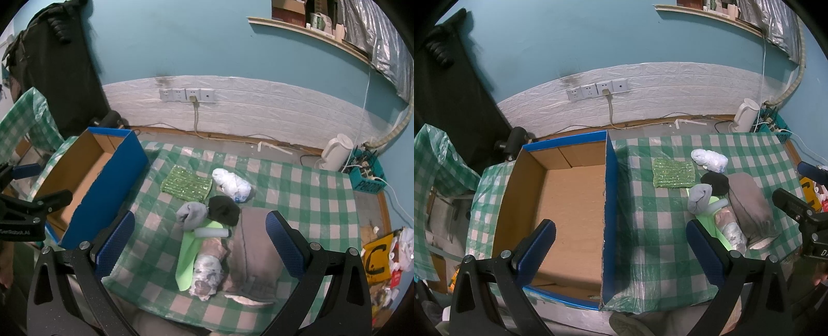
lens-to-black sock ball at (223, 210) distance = 28.8 cm
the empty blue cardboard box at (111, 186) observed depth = 30.3 cm
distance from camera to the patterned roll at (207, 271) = 21.4 cm
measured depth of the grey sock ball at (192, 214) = 27.8 cm
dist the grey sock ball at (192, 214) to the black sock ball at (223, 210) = 5.9 cm
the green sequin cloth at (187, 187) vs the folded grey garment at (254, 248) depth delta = 9.6 cm
